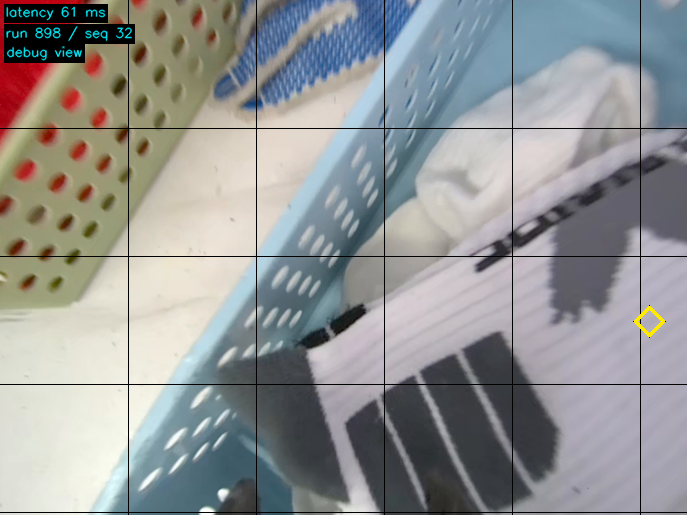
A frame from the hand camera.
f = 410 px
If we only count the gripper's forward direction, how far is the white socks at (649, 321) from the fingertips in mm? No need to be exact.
35
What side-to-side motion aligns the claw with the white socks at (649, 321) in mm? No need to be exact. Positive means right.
86
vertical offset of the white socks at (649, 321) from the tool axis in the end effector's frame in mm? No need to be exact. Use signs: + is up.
23
